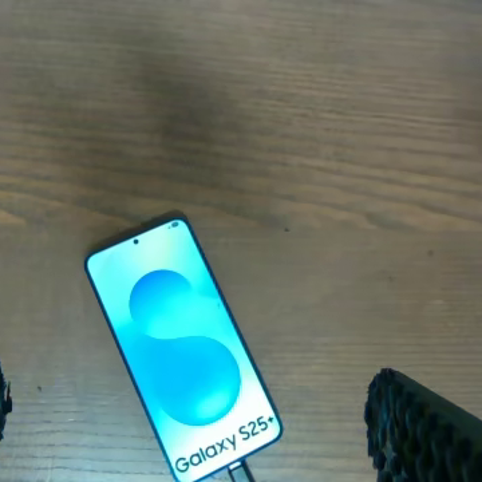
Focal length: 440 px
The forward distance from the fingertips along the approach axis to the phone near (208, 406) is 0.13 metres.
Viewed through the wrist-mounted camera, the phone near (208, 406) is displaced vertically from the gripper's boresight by 0.14 metres down.
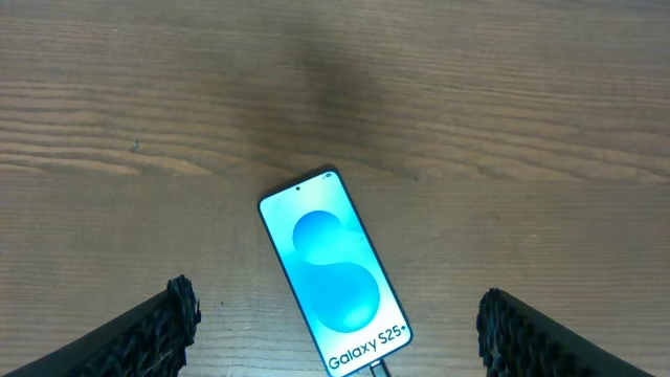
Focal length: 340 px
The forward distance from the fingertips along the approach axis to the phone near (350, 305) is 0.13 metres.
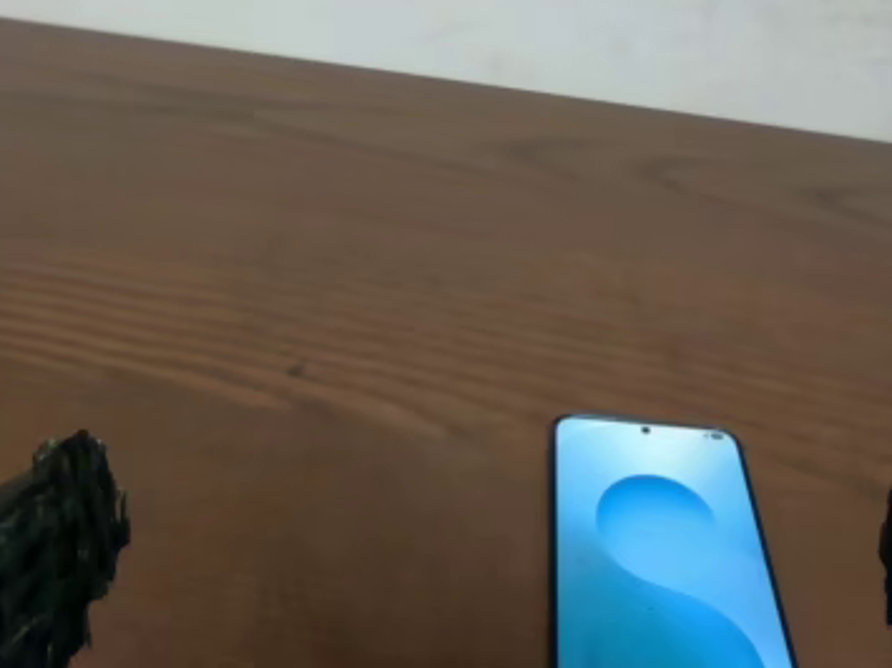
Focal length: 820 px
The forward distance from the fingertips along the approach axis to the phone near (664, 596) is 0.11 metres.
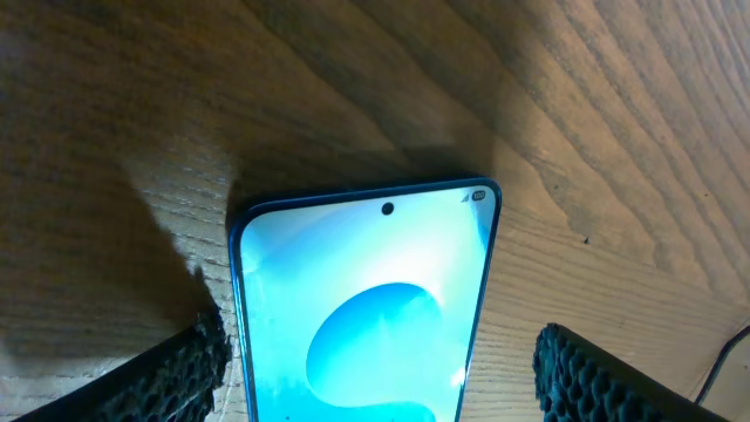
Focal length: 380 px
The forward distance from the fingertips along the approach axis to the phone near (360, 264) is 0.01 metres.
